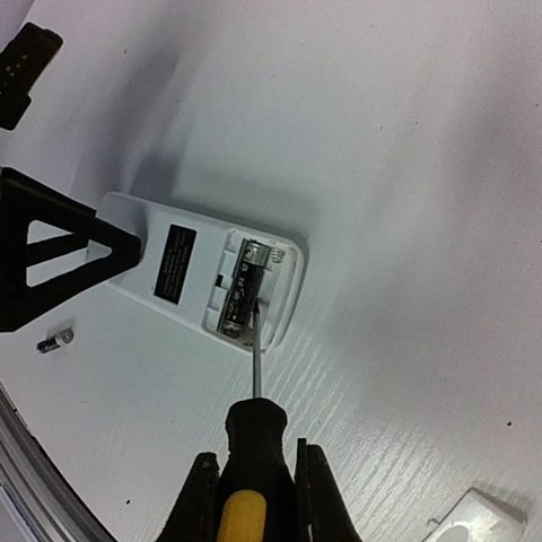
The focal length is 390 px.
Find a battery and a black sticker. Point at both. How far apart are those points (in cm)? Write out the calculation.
Battery: at (235, 318), depth ≈ 17.4 cm
Black sticker: at (180, 242), depth ≈ 18.9 cm
Gap across the image ≈ 4.5 cm
Depth gap = 18.9 - 17.4 = 1.5 cm
Straight-line distance = sqrt(gap across the image^2 + depth gap^2) = sqrt(4.5^2 + 1.5^2) = 4.7 cm
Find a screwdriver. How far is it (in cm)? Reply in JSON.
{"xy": [258, 496], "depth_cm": 7.1}
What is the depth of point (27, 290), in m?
0.154
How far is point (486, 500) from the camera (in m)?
0.121
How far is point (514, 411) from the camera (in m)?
0.122
